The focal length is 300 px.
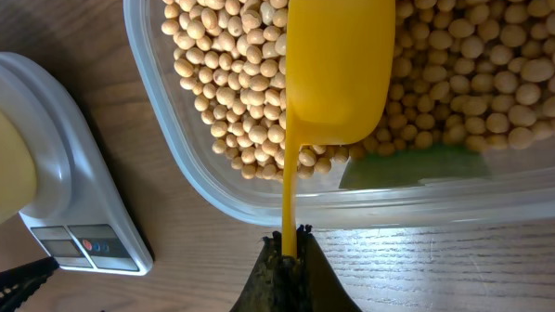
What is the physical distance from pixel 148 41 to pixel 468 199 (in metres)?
0.121

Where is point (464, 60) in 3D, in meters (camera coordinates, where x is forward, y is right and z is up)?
(0.099, 0.063, 0.032)

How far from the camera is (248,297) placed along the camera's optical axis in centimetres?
6.3

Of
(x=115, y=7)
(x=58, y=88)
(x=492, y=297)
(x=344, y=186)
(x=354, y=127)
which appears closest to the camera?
(x=354, y=127)

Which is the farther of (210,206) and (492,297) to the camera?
(210,206)

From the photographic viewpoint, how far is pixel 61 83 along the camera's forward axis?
25.2 centimetres

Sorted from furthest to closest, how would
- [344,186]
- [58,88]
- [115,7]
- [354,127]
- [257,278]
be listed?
[58,88] → [115,7] → [344,186] → [354,127] → [257,278]

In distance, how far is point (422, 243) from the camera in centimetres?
17.3

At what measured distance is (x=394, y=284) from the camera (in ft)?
0.625

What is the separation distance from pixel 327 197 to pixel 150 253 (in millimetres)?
236

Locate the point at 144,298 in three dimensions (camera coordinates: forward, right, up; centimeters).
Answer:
(32.3, -14.2, -15.2)

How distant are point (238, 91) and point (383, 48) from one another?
5.8cm

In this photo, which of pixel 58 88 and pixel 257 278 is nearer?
pixel 257 278

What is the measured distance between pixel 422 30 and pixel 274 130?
0.063 meters

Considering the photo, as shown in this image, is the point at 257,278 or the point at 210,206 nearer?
the point at 257,278

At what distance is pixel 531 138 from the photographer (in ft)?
0.299

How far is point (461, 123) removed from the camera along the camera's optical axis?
0.105 m

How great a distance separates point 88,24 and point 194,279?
0.730 feet

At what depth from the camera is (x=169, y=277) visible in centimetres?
28.9

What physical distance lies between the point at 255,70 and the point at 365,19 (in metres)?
0.046

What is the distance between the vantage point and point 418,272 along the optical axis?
0.181 metres

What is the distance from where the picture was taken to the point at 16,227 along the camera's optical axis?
0.393 meters

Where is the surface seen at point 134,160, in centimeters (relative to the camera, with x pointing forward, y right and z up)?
(24.8, -11.8, -0.3)
